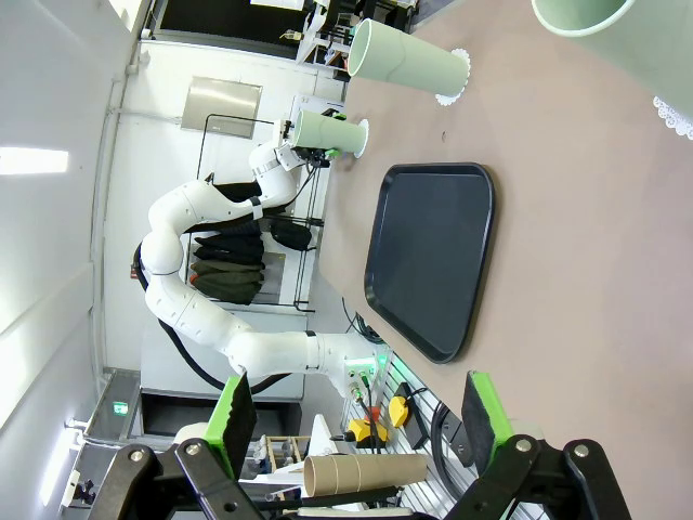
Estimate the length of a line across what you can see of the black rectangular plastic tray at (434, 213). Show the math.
Actual size ~ 26.4 cm
Edges: (410, 342), (444, 164)
Size in pixels = sqrt((444 - 410)**2 + (342 - 164)**2) = 181 px
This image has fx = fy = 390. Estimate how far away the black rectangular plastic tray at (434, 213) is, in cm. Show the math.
Distance from the camera = focal length * actual size / size in pixels = 390 * 26.4 / 181 = 56.9 cm
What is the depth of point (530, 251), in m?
0.377
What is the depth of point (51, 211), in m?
2.613
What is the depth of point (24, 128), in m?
1.909
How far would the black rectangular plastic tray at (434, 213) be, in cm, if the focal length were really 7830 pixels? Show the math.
Distance from the camera = focal length * actual size / size in pixels = 7830 * 26.4 / 181 = 1142.1 cm
